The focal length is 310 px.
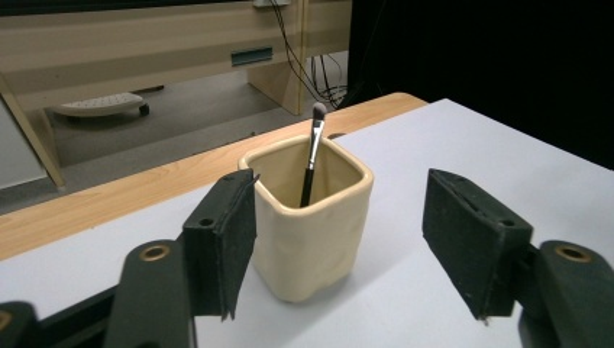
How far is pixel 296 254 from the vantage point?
0.212 m

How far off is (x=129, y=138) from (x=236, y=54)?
682 mm

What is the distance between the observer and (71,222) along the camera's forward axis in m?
0.338

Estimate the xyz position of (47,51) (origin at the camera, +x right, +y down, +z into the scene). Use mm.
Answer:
(-857, -404, 1030)

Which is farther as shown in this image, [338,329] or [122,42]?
[122,42]

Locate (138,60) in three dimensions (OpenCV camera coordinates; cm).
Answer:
(-64.6, -43.6, 120.0)

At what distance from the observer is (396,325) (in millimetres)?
247

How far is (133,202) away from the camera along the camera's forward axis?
0.366 m

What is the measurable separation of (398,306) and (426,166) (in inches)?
8.70

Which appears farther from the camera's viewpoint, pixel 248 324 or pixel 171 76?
pixel 171 76

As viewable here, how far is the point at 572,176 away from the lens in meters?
0.424

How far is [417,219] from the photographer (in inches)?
13.51

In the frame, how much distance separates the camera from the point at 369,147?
1.489 ft

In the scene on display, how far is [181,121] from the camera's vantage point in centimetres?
171.0

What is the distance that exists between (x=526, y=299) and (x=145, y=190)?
40.1 centimetres

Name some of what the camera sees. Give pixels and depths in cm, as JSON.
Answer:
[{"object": "thin dark-handled brush", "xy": [312, 152], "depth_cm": 25.5}, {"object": "cup", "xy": [310, 218], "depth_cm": 19.4}]

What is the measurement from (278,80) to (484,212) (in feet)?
6.106

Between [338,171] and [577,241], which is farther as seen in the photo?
[577,241]
